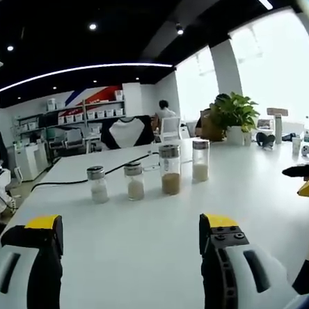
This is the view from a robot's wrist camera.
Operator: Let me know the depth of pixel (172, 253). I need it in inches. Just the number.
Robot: 7.2
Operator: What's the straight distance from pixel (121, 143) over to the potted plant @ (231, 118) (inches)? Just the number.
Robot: 35.6
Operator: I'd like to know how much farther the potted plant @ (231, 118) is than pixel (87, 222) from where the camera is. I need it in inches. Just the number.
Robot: 24.3
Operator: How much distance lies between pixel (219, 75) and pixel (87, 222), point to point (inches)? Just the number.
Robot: 128.6
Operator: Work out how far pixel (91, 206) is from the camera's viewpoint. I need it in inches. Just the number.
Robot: 12.5
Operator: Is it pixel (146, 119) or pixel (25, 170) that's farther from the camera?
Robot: pixel (25, 170)
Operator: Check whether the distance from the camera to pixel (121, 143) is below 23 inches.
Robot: no
